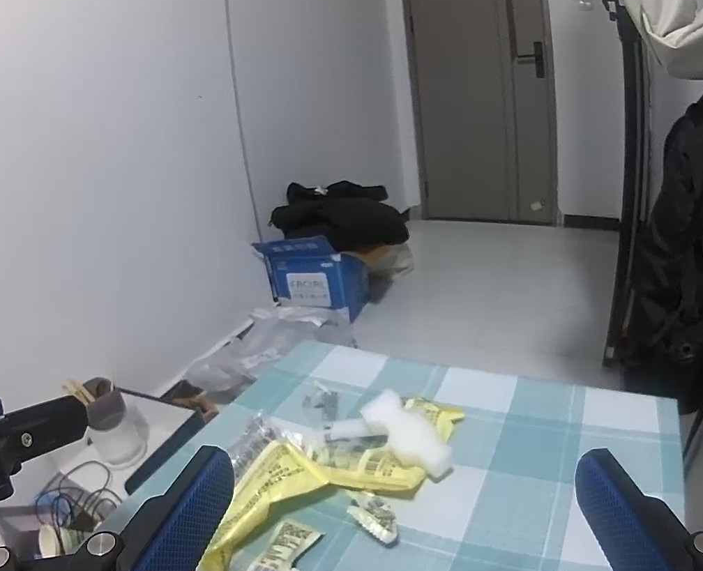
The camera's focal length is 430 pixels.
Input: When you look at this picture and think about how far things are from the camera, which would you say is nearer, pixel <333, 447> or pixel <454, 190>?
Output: Pixel <333, 447>
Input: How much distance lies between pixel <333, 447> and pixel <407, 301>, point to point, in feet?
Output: Roughly 4.1 ft
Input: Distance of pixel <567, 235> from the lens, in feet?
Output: Roughly 6.7 ft
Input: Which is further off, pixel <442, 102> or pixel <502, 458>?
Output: Pixel <442, 102>
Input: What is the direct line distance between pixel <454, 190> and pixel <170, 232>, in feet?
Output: Roughly 5.9 ft
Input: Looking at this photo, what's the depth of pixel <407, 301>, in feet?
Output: Roughly 5.2 ft
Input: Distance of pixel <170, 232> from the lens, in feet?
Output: Roughly 3.6 ft
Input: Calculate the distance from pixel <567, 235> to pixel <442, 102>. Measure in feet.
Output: Roughly 3.4 ft
